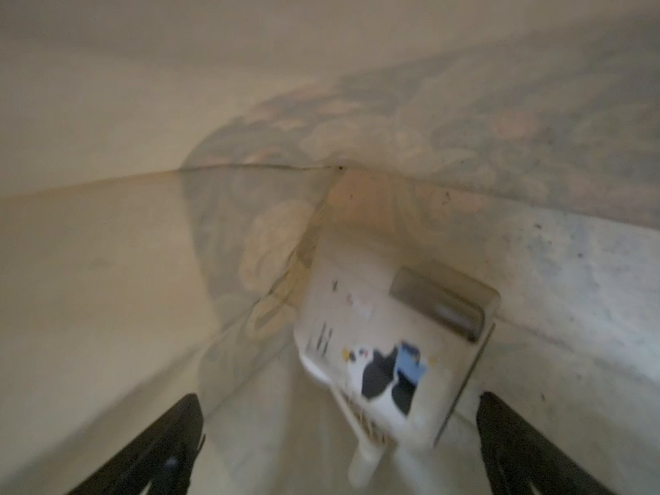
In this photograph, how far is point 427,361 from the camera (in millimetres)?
97

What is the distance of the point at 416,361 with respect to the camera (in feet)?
0.325

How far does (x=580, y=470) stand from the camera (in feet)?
0.196

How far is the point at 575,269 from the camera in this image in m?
0.101

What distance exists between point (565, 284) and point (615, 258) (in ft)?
0.056

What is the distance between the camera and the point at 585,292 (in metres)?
0.101

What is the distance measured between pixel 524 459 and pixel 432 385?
32 millimetres

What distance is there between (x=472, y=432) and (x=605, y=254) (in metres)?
0.089

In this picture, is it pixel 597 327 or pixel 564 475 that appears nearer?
pixel 564 475

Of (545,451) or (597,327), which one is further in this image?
(597,327)

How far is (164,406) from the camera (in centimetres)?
11.7

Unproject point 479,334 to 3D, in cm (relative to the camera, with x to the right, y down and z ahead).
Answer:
(5.0, 2.7, 9.2)

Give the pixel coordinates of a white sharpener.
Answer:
[388,342]

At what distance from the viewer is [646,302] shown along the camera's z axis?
92 mm

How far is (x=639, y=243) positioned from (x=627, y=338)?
3.4cm

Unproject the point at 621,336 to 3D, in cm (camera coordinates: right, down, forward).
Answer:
(10.7, 3.1, 9.9)

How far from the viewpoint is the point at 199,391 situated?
0.416 ft
